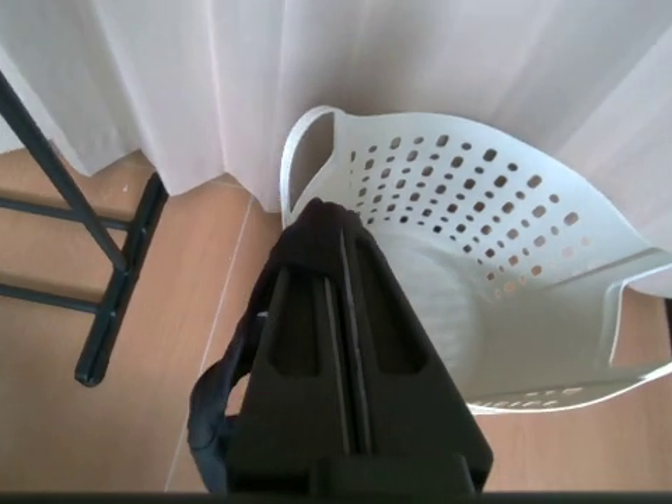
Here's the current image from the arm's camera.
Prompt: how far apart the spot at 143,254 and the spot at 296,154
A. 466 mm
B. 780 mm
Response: A

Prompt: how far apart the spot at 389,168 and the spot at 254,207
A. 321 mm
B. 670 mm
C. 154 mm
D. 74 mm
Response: A

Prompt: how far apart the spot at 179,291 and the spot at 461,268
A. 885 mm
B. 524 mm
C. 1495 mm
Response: B

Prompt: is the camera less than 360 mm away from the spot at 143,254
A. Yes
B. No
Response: B

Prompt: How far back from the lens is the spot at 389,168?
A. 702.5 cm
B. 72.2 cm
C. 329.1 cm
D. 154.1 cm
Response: B

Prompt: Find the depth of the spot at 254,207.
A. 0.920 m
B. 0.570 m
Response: A

